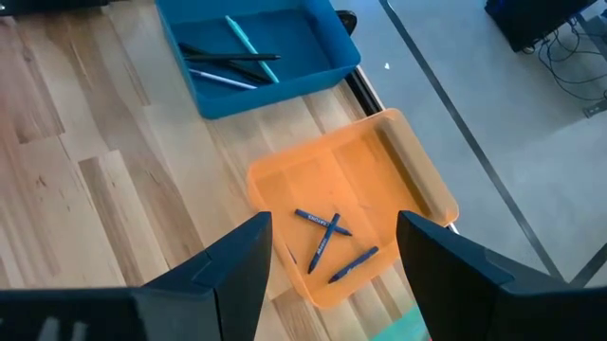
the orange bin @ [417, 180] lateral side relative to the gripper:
Right
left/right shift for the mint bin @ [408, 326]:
Right: 5.0 inches
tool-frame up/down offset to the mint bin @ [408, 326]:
Down: 11.7 inches
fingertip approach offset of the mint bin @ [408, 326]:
8.9 inches
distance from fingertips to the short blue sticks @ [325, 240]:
12.4 inches
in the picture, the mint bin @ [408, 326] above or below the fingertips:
Below
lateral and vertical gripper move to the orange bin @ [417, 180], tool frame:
Right: 6.3 inches, down: 5.1 inches
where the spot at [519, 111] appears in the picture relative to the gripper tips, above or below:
Above
